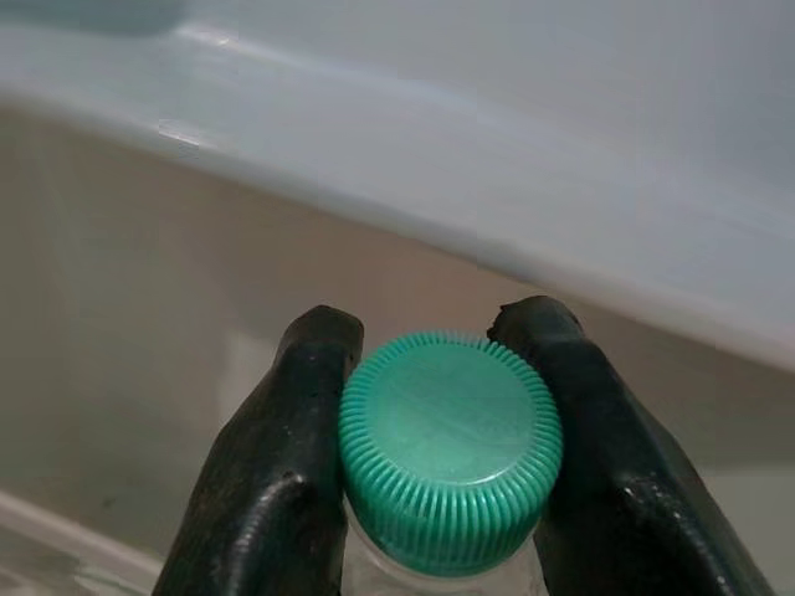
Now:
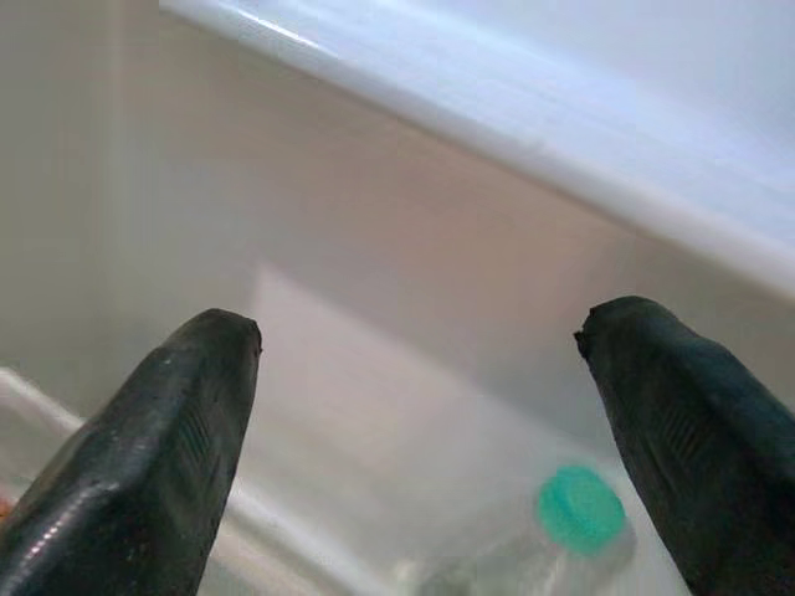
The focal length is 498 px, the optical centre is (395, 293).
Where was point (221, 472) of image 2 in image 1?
on the gripper
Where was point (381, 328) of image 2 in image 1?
hidden
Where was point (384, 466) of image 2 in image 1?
hidden
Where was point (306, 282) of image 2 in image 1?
hidden
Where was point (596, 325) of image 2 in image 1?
on the gripper
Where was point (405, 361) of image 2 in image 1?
hidden
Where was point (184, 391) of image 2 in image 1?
on the gripper
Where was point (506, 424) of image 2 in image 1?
hidden
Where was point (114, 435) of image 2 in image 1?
on the gripper
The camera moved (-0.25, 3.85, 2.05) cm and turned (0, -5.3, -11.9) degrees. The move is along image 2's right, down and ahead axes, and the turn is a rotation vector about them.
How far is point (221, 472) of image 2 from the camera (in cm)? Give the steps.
Match in image 1: it moves with the camera, so can't triangulate
Depth ≈ 7.4 cm
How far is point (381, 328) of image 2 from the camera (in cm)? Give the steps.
Match in image 1: hidden, so can't triangulate
Depth ≈ 22.8 cm
